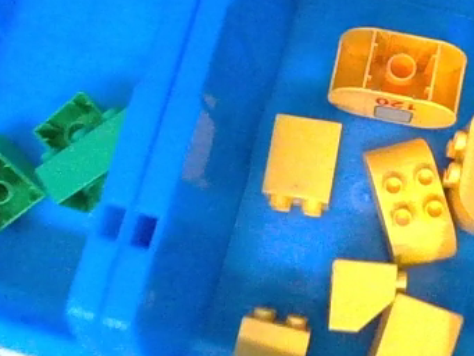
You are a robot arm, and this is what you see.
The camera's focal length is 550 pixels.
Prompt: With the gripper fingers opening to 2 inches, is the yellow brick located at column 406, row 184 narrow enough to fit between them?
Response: Yes.

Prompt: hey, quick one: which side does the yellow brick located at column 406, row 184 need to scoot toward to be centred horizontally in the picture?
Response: Left.

